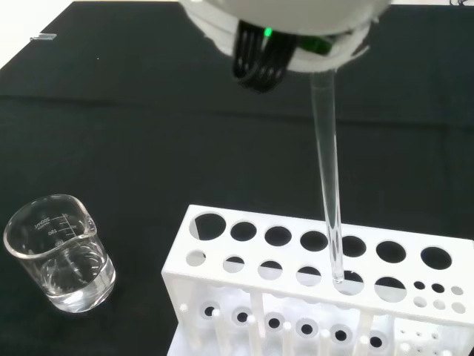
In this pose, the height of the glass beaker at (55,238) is 96 millimeters.
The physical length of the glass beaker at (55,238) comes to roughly 113 millimeters.
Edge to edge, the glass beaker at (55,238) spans 73 millimeters.
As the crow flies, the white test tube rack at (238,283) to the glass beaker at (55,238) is 205 millimeters.
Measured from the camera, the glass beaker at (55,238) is 438 millimeters away.
